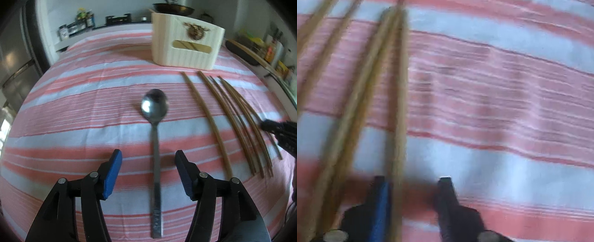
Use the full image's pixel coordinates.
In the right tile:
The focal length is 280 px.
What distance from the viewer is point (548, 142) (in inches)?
6.04

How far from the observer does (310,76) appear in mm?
153

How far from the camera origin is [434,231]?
0.118 m

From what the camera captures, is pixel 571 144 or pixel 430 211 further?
pixel 571 144

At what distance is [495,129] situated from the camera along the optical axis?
0.153 m

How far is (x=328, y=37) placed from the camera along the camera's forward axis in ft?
0.569

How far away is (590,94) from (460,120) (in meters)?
0.103

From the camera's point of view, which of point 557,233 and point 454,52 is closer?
point 557,233

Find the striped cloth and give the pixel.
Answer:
(551, 92)

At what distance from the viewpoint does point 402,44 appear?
0.178 meters

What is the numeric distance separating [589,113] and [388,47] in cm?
14.3

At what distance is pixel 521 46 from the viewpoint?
0.196 m

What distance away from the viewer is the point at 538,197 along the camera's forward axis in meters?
0.134

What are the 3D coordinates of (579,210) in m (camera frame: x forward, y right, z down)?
(0.133, 0.074, 0.049)

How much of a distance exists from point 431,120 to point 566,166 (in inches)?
3.20

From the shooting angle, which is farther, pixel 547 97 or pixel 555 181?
pixel 547 97

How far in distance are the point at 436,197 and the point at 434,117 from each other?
4.7cm

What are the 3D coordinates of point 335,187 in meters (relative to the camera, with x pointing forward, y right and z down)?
(0.120, -0.051, 0.032)
